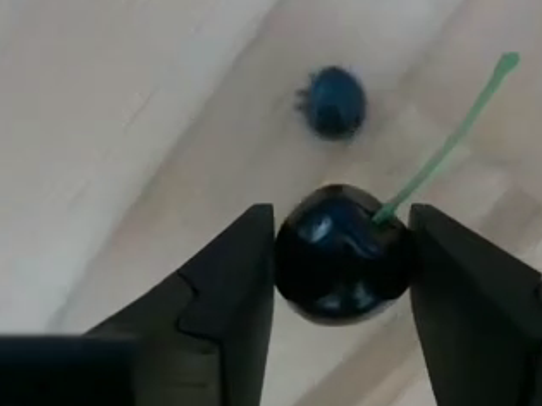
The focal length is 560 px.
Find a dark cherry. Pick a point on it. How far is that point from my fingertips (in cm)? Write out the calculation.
Where the fingertips would meet: at (343, 229), depth ~ 11.0 cm
Dark cherry: at (343, 255), depth ~ 9.9 cm
Ahead = object depth - fingertip depth = 9.9 - 11.0 = -1.1 cm
Right of the fingertips ~ -0.1 cm
Down from the fingertips ~ 0.3 cm
Total distance = sqrt(ahead**2 + right**2 + down**2) = sqrt((-1.1)**2 + (-0.1)**2 + 0.3**2) = 1.1 cm
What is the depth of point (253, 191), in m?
0.126
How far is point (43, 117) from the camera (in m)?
0.127
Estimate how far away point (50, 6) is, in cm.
12.5
